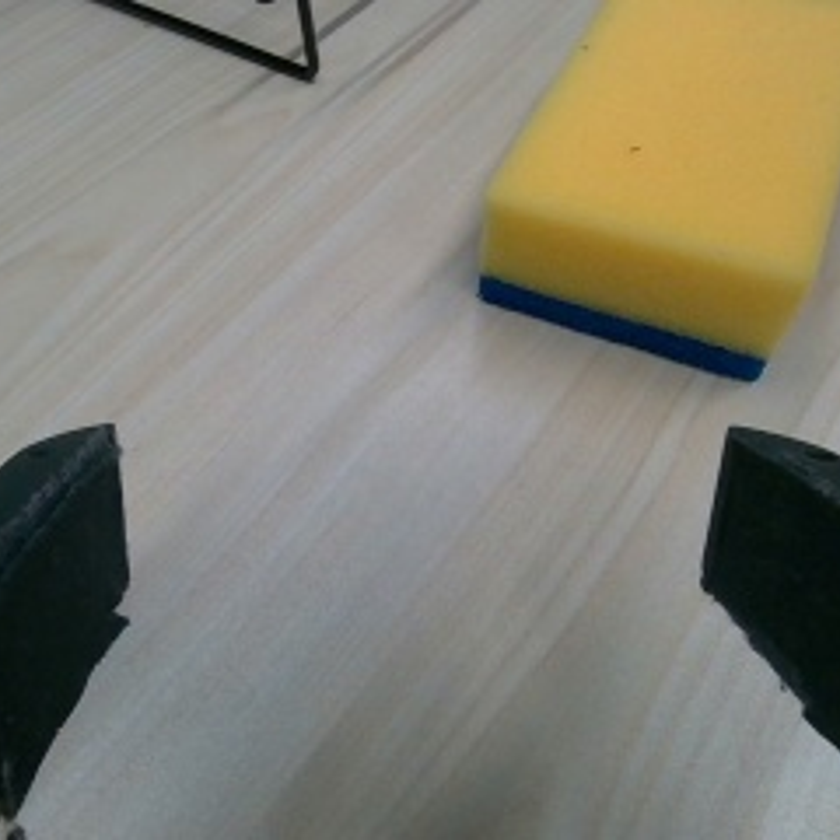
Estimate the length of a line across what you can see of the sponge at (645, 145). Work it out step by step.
Physical size ≈ 6.7 cm
Edge pixels: (533, 115), (834, 196)
Size in pixels = sqrt((834 - 533)^2 + (196 - 115)^2) = 312 px
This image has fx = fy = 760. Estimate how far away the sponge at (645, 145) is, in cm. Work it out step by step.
Distance = focal length * physical size / size in pixels = 760 * 6.7 / 312 = 16.3 cm
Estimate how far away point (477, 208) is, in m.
0.215
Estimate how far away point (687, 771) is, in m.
0.132
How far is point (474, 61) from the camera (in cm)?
25.6
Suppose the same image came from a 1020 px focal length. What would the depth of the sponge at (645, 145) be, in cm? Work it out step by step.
Distance = focal length * physical size / size in pixels = 1020 * 6.7 / 312 = 21.9 cm
